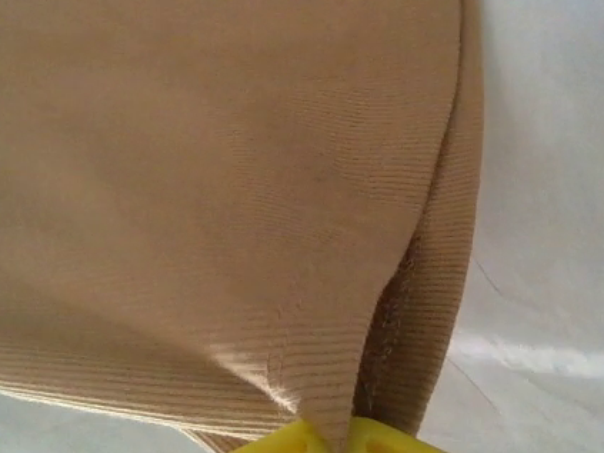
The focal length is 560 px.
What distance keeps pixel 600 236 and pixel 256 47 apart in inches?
4.81

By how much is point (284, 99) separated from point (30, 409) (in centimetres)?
24.4

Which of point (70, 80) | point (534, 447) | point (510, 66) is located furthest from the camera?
point (70, 80)

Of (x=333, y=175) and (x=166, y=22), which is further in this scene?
(x=166, y=22)

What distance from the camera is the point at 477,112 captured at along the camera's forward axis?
159mm

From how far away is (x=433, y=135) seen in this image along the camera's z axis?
0.155 metres

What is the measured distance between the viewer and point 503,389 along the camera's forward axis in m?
0.183

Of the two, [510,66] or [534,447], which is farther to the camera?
[534,447]

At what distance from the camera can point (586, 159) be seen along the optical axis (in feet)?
0.508

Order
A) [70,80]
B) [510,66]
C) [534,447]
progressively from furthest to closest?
[70,80]
[534,447]
[510,66]

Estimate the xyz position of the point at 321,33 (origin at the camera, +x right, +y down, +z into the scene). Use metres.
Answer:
(0.006, -0.061, 0.178)

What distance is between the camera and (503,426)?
18.6cm

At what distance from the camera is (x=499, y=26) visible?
0.518 feet

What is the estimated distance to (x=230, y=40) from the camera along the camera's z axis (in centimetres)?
19.0

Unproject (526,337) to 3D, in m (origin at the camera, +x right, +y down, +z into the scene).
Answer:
(0.072, 0.036, 0.175)

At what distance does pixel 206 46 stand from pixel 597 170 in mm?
131

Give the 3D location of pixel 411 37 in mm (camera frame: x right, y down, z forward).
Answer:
(33, -56, 167)

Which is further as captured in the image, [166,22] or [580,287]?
[166,22]

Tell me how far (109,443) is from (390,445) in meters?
0.252

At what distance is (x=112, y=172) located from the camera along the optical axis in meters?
0.188

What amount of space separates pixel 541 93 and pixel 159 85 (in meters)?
0.126

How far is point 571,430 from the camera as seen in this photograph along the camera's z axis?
175 millimetres

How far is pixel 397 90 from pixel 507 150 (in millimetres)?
37
